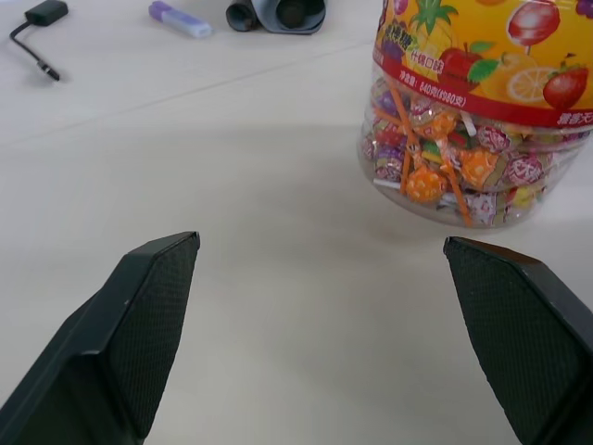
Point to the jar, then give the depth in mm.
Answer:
(473, 120), 183 mm

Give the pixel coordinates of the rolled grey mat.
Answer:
(278, 14)

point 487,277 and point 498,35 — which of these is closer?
point 487,277

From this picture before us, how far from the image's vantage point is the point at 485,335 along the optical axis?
0.08 m

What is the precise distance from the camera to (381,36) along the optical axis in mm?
202

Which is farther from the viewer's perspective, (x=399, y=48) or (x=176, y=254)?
(x=399, y=48)

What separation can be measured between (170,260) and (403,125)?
0.564 ft

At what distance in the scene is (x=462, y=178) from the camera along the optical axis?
208 millimetres

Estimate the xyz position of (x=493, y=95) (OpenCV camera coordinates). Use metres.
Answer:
(0.092, -0.060, 0.168)

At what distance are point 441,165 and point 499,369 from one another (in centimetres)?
15.4

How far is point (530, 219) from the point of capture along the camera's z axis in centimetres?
23.9

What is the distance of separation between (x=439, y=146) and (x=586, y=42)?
0.07 metres

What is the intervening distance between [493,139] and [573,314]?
0.15 metres

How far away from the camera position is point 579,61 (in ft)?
0.49

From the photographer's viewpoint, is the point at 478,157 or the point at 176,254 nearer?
the point at 176,254

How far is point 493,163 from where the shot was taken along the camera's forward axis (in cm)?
19.4

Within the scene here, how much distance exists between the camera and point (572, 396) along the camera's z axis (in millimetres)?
57

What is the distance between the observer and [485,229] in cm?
22.7

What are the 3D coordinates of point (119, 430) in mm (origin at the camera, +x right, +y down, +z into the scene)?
(-31, 36, 63)
